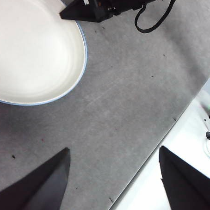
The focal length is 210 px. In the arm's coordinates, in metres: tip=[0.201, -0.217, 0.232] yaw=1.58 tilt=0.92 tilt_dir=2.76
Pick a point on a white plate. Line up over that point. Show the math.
White plate: at (14, 41)
Where the gripper would land: (49, 185)
Gap right in the picture ≈ -0.081 m
Gap up in the picture ≈ 0.189 m
Picture right, in the arm's axes = (cos(yaw), sin(yaw)) = (cos(1.58), sin(1.58)) = (-0.009, 1.000)
Picture up, in the arm's axes = (-sin(yaw), cos(yaw)) = (-1.000, -0.009)
Move = gap right × picture right + gap up × picture up = -0.081 × (-0.009, 1.000) + 0.189 × (-1.000, -0.009) = (-0.188, -0.083) m
Goal = tip + move = (0.201, -0.217) + (-0.188, -0.083) = (0.013, -0.300) m
Length of the move = √((-0.188)² + (-0.083)²) = 0.206 m
Lined up to begin with (within 0.02 m)? 0.206 ≥ 0.02, so no
